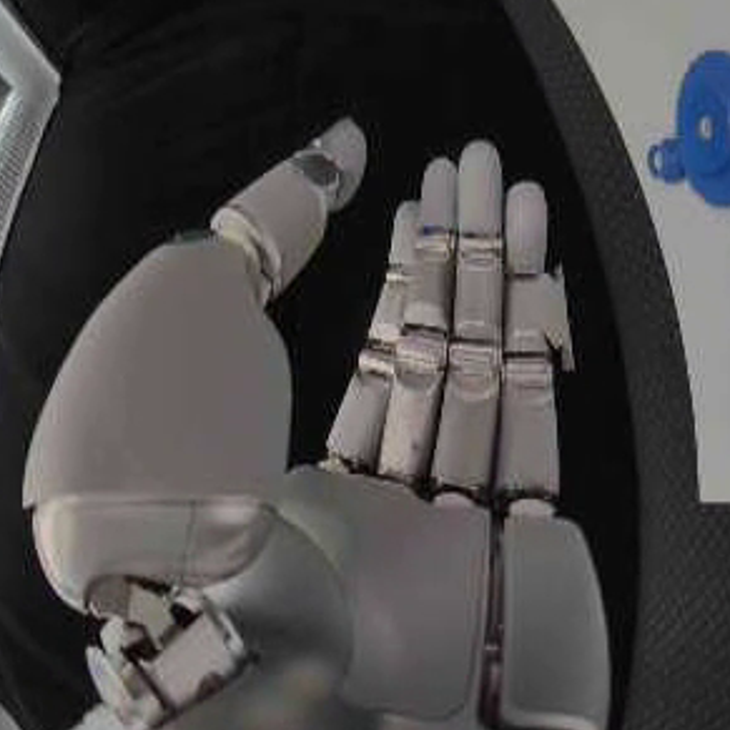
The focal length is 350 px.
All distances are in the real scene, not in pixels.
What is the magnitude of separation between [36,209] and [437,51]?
4.893 feet

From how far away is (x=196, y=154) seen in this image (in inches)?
28.98

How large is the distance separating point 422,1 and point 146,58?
0.99 meters

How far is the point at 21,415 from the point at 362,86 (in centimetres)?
128.0

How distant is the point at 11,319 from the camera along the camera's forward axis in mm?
802

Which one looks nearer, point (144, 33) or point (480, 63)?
point (480, 63)

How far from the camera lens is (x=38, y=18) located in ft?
2.15

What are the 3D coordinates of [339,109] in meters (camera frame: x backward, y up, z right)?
(-0.675, 0.460, -0.046)

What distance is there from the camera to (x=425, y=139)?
62.7 centimetres

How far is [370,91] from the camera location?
0.67m

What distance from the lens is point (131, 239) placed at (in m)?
0.74

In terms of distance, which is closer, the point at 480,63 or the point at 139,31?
the point at 480,63

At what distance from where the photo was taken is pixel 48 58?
84.2 centimetres

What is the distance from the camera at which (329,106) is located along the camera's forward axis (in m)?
0.68

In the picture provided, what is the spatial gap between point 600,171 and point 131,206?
1024 mm

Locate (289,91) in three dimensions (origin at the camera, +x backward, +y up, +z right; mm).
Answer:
(-710, 540, -175)

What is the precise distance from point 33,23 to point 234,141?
1.30 meters

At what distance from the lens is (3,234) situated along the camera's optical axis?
2.790 ft

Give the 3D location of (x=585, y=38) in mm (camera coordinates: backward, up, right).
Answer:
(-200, 201, 199)

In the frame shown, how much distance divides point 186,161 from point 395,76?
56.7 centimetres
